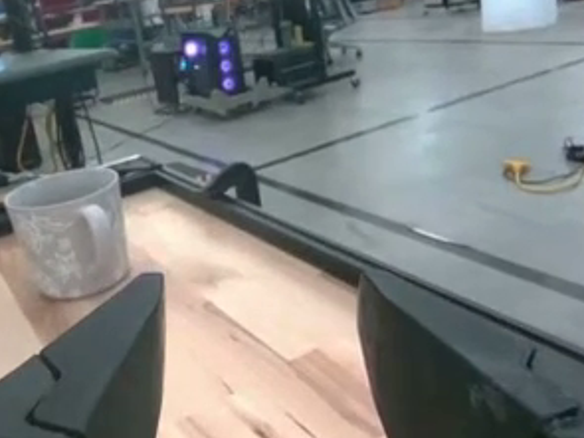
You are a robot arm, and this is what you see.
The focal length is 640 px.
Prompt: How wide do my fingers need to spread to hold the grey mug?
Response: ~87mm

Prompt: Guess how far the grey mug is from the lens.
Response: ~539mm

